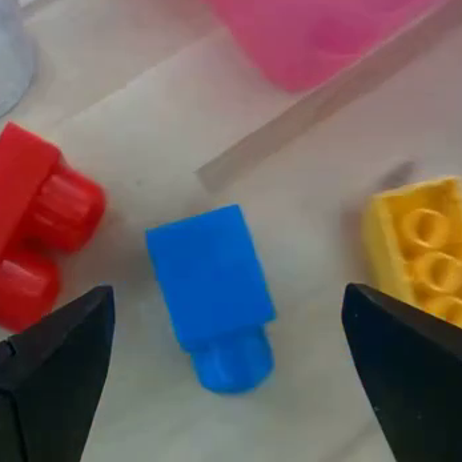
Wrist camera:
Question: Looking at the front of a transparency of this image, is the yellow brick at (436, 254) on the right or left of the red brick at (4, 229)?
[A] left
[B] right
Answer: [B] right

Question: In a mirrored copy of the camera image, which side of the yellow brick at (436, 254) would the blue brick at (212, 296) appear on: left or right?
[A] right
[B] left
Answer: [A] right

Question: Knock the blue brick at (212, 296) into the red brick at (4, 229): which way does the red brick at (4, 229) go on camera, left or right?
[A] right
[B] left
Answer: [B] left

